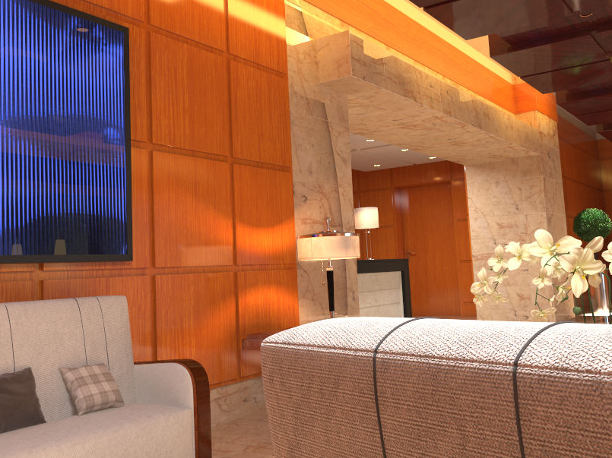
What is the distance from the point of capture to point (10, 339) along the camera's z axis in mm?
3124

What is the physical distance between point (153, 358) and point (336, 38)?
3350mm

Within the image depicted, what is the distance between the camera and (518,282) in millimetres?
11199

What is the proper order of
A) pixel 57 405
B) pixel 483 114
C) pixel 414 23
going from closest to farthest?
pixel 57 405, pixel 414 23, pixel 483 114

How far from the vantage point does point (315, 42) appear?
20.2 feet

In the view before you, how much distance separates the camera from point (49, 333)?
3.30m

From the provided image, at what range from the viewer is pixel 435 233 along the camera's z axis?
45.4 feet

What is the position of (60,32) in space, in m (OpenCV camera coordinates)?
(-1.38, -1.11, 3.73)

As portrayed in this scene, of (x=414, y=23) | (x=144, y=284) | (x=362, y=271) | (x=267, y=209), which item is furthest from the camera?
(x=362, y=271)

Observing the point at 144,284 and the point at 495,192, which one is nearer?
the point at 144,284

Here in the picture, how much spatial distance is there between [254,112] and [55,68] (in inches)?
72.3

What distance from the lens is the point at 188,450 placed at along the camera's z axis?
133 inches

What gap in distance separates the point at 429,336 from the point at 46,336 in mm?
3055

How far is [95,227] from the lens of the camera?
3.85m

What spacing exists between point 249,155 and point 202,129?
535mm

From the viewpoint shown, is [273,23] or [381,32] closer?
[273,23]

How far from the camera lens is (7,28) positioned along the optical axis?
346cm

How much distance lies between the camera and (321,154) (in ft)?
20.0

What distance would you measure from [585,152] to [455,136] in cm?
802

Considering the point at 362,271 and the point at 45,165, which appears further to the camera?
the point at 362,271

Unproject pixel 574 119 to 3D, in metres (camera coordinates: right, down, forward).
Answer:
(6.07, -2.48, 15.11)

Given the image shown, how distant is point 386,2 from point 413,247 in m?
7.40

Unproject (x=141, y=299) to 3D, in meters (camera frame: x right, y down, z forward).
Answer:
(-1.01, 0.43, 4.17)
